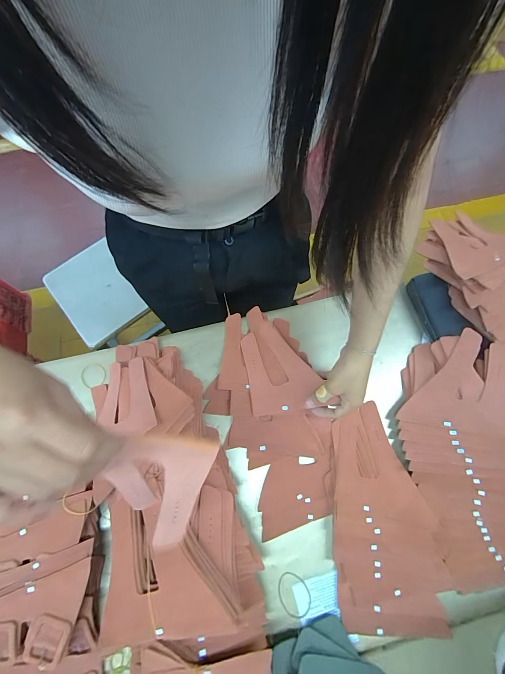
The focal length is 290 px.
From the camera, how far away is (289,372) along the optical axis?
0.504m

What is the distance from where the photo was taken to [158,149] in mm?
206

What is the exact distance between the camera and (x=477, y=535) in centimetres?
42.2

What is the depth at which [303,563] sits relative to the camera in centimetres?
43.5

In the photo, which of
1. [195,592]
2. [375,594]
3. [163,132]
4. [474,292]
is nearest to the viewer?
[163,132]

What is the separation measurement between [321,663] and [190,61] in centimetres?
62.6

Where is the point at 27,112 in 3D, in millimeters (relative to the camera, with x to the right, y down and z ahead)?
(-103, -103, 134)

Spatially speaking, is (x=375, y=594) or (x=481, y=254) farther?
(x=481, y=254)

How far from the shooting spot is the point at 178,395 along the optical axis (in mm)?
452

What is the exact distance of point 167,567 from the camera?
13.82 inches

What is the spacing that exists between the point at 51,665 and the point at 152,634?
0.157 meters

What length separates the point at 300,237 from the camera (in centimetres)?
49.4

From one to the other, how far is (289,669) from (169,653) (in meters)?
0.154

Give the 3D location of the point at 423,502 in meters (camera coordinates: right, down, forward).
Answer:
(0.256, 0.246, 0.434)

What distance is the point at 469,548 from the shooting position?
420 millimetres

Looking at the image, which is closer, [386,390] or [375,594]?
[375,594]

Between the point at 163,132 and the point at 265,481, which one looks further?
the point at 265,481

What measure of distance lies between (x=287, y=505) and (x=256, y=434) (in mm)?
116

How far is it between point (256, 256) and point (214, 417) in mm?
280

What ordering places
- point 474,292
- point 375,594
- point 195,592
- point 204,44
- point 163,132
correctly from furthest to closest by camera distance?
1. point 474,292
2. point 375,594
3. point 195,592
4. point 163,132
5. point 204,44

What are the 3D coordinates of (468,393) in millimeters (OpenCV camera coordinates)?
(340, 89, 457)

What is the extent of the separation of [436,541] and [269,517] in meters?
0.244

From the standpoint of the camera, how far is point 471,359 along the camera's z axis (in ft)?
1.570
